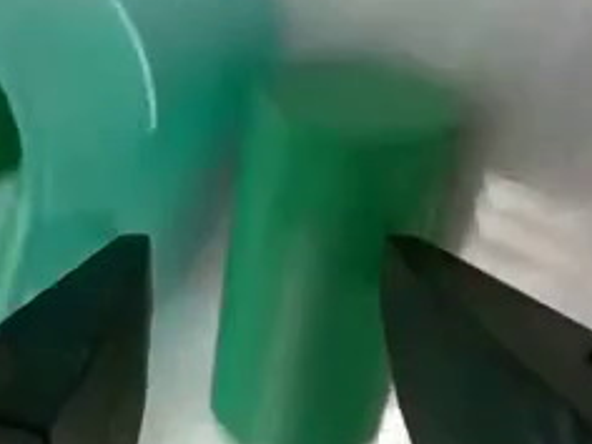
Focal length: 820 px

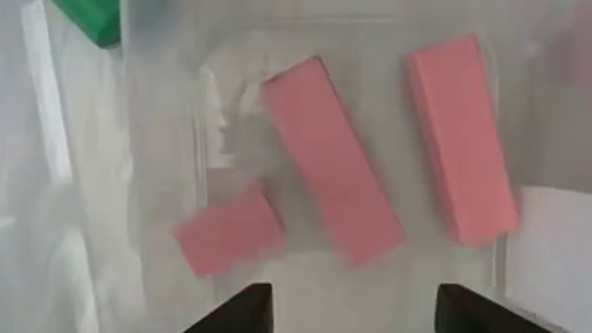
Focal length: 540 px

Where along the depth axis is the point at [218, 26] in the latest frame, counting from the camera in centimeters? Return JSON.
{"estimate_cm": 20.7}
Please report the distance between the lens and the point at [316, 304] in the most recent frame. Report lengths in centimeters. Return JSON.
{"estimate_cm": 21.6}
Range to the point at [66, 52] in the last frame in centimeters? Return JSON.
{"estimate_cm": 20.1}
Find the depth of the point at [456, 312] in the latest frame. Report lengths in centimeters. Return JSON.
{"estimate_cm": 9.0}
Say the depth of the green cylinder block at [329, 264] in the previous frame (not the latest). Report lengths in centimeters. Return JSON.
{"estimate_cm": 11.5}
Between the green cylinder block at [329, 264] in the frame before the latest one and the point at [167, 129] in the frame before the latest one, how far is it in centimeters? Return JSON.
{"estimate_cm": 3.1}
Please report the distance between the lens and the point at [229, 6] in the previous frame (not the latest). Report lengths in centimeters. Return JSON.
{"estimate_cm": 12.5}
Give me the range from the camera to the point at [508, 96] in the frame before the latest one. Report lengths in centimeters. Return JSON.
{"estimate_cm": 12.3}
